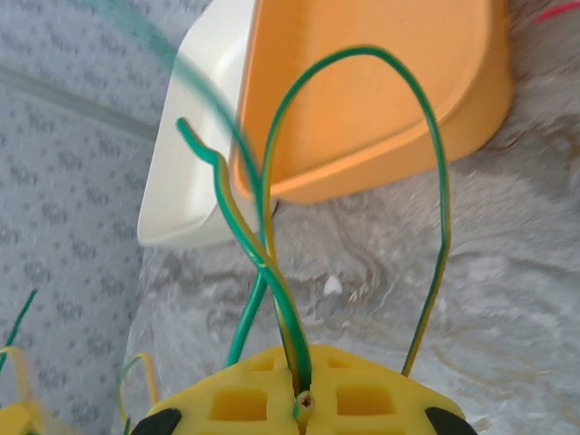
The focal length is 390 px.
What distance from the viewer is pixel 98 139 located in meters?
0.828

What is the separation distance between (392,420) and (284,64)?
42.2 centimetres

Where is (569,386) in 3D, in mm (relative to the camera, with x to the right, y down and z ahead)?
(138, 84, 184)

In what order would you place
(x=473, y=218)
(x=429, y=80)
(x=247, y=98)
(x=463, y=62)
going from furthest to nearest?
(x=247, y=98) → (x=429, y=80) → (x=463, y=62) → (x=473, y=218)

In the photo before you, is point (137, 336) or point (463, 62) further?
point (137, 336)

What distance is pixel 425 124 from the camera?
0.206m

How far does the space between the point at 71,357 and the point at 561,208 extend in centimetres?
77.6

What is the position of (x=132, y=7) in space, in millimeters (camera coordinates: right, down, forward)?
(-242, -323, 593)

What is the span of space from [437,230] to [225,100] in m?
0.459

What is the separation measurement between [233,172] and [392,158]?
0.177m

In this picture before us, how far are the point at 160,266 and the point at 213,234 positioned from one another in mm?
276

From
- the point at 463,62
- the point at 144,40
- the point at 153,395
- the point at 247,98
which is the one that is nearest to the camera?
the point at 463,62

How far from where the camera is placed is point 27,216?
0.709 meters

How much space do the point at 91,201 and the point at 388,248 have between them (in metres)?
0.689

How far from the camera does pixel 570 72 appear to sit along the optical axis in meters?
0.223

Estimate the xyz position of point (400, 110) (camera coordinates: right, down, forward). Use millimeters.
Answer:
(91, -88, 315)

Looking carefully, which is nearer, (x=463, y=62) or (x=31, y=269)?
(x=463, y=62)

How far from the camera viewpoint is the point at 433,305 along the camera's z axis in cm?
25.2

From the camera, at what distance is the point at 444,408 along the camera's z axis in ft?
0.203

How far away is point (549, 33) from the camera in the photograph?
0.782 ft

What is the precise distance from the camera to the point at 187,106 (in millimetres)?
636

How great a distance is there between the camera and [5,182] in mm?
700

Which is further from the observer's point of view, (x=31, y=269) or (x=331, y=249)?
(x=31, y=269)
